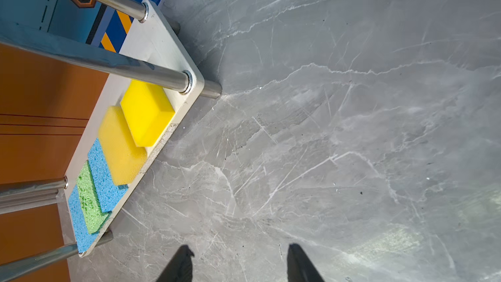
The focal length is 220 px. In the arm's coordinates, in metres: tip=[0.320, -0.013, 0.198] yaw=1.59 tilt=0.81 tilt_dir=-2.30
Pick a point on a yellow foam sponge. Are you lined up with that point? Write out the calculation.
Yellow foam sponge: pixel (126, 157)
Spot straight below the gripper: (340, 185)
Offset right in the picture ~ -0.281 m
Offset up in the picture ~ 0.022 m
Picture right, in the arm's axes = (cos(yaw), sin(yaw)) = (cos(1.59), sin(1.59)) = (-0.019, 1.000)
Picture up, in the arm's axes = (-sin(yaw), cos(yaw)) = (-1.000, -0.019)
Move = offset right * picture right + offset up * picture up = -0.281 * (-0.019, 1.000) + 0.022 * (-1.000, -0.019) = (-0.017, -0.281) m
Target = tip + move = (0.320, -0.013) + (-0.017, -0.281) = (0.303, -0.294) m
Length of the move = sqrt((-0.017)**2 + (-0.281)**2) = 0.282 m
Lined up (within 0.02 m)? 0.282 >= 0.02, so no
